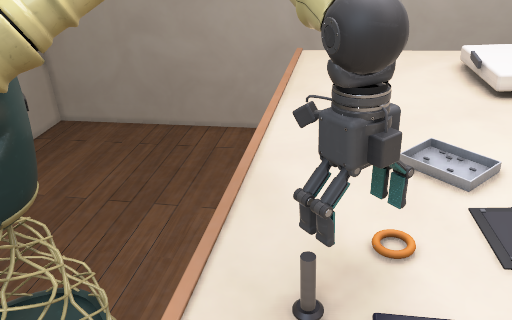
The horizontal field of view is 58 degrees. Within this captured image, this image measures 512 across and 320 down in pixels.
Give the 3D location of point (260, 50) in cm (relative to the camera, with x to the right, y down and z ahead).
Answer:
(2.6, -64.3, 273.2)

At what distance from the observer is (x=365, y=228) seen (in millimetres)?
693

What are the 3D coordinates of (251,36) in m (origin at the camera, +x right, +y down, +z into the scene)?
(-0.026, -0.717, 2.705)

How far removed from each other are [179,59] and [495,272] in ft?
8.250

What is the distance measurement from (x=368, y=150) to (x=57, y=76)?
3.019 meters

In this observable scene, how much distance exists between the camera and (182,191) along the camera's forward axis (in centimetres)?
232.4

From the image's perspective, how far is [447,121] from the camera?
1020mm

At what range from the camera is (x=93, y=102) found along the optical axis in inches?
123.47

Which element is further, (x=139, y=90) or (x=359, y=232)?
(x=139, y=90)

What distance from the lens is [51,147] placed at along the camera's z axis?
2.866 metres

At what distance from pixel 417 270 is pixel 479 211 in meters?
0.178

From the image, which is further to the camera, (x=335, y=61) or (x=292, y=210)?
(x=292, y=210)

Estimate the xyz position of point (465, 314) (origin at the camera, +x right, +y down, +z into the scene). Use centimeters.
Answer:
(24.2, 17.9, 53.9)

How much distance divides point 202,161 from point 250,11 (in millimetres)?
892

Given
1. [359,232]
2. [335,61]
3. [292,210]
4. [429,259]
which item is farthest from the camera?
[292,210]

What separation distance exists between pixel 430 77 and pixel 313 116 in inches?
33.91

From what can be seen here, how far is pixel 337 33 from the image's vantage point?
1.479 ft

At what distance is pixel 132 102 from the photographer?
3.074 m

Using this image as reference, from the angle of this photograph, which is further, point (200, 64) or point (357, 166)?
point (200, 64)

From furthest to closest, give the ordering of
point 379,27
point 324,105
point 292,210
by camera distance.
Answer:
point 324,105, point 292,210, point 379,27

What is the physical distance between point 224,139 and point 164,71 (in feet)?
1.905

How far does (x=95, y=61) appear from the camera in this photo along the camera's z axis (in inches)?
117.67

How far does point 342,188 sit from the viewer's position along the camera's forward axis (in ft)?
1.679
